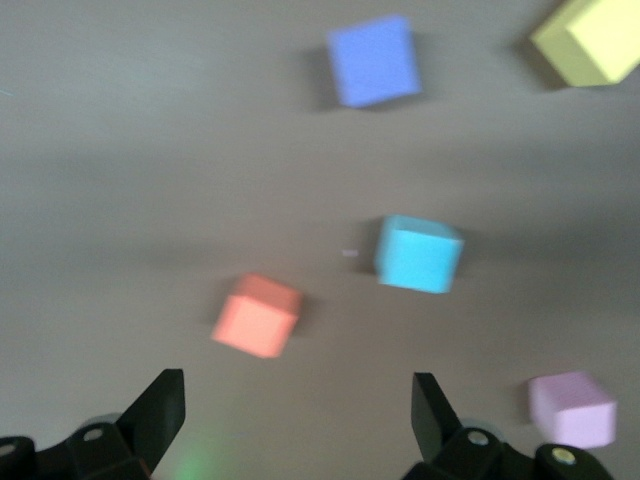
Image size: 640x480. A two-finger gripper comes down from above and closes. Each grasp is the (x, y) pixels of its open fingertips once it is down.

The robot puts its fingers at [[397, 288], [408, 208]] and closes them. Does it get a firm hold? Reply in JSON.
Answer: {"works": true}

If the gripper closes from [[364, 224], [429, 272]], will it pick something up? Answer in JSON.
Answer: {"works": false, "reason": "finger_hits_object"}

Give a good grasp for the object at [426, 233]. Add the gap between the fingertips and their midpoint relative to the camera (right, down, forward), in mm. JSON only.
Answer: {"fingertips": [[375, 270], [455, 231]], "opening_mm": 90, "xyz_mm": [95, 7, 401]}

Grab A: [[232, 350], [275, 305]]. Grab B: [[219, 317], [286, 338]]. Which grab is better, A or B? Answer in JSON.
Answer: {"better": "B", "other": "finger_hits_object"}

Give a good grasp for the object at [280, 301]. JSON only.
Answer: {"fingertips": [[225, 299], [293, 327]]}

